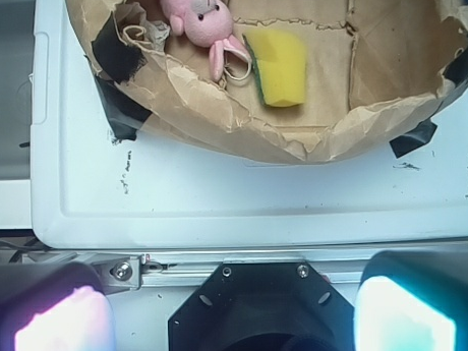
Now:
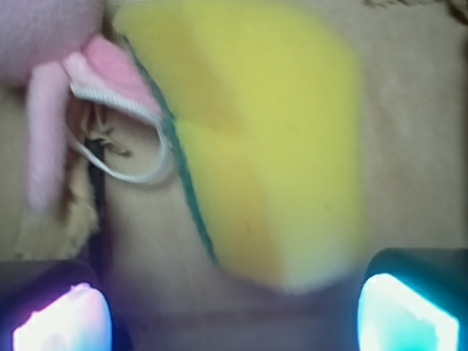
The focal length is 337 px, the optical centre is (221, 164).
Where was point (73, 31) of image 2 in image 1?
[227, 32]
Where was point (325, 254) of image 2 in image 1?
[293, 91]
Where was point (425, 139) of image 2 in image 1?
[333, 75]
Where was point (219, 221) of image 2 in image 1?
[267, 83]
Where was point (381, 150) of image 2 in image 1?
[317, 77]
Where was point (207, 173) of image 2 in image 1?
[265, 70]
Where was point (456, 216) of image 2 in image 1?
[342, 100]
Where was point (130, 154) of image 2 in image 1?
[236, 72]
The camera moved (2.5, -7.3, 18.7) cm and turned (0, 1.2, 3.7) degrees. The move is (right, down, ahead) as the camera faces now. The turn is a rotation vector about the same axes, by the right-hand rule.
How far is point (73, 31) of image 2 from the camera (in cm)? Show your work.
Same point in image 1: (227, 32)
Lens distortion: small
Without the rotation = (227, 32) rotated by (0, -1.2, -3.7) degrees = (211, 32)
Parallax in x = 211 − 73 = 138 px
Pixels from centre = 211 − 221 = -10 px
Depth = (focal length × move right − pixels from centre × move ahead) ÷ parallax = (337 × 2.5 − (-10) × 18.7) ÷ 138 = (842.5 − (-187)) ÷ 138 = 1029.5 ÷ 138 = 7.5 cm
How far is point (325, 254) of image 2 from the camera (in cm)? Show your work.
Same point in image 1: (293, 91)
Lens distortion: small
Without the rotation = (293, 91) rotated by (0, -1.2, -3.7) degrees = (281, 87)
Parallax in y = 87 − 254 = -167 px
Pixels from centre = 87 − 164 = -77 px
Depth = (focal length × move down − pixels from centre × move ahead) ÷ parallax = (337 × (-7.3) − (-77) × 18.7) ÷ (-167) = (-2460.1 − (-1439.9)) ÷ (-167) = -1020.2 ÷ (-167) = 6.1 cm
